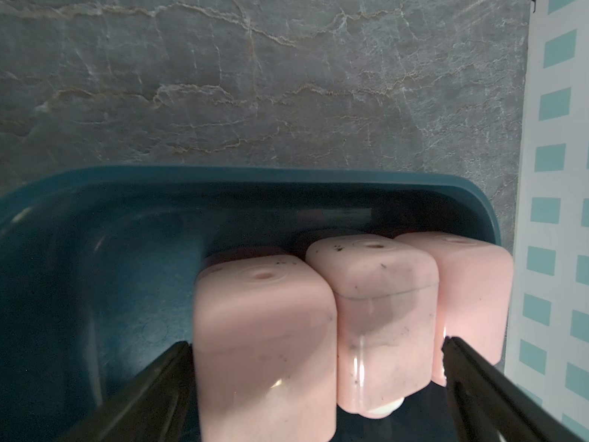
sideways + vertical offset from gripper axis to the dark blue plastic tray at <85, 251>
1: 4.5 inches left, 0.7 inches up 2: 4.5 inches right, 0.7 inches up
Answer: 1
How much does the wrist need to advance for the fingertips to be even with the dark blue plastic tray at <85, 251>?
1: 3.0 inches 2: 1.6 inches
Answer: 2
